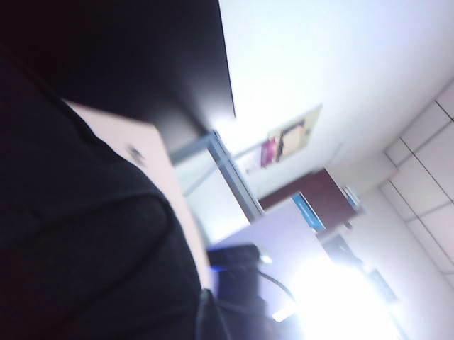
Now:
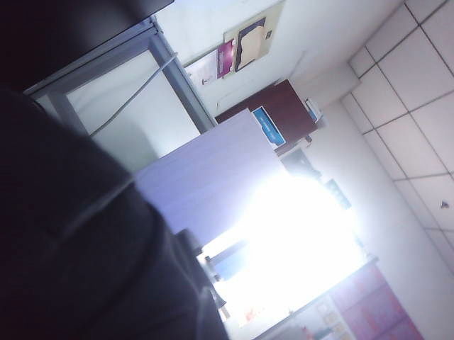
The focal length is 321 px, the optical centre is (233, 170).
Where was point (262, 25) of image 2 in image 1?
[302, 125]
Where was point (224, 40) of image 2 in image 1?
[268, 138]
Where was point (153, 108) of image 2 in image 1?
[208, 198]
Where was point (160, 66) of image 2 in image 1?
[217, 164]
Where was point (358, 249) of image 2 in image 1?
out of view
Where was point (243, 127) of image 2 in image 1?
[289, 217]
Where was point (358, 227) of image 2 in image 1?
[409, 325]
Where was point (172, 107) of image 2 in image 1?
[224, 197]
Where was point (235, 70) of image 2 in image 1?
[277, 161]
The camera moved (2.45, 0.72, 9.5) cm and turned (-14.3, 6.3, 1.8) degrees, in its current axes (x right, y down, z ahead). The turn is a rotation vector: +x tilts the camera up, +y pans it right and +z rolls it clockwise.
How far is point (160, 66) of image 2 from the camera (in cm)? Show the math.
Match in image 1: (217, 164)
Lens distortion: small
With the camera's turn undone = (217, 164) rotated by (14.3, -6.3, -1.8) degrees = (178, 82)
Disparity in x = 178 − 160 = 18 px
Pixels from centre = 178 − 233 = -55 px
Depth = (focal length × move right − pixels from centre × move ahead) / disparity = (321 × 2.45 − (-55) × 9.5) / 18 = (786.45 − (-522.5)) / 18 = 1308.95 / 18 = 72.7 cm
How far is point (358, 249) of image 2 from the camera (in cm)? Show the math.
Match in image 1: out of view, so can't triangulate
Depth by eye ≈ 256.0 cm
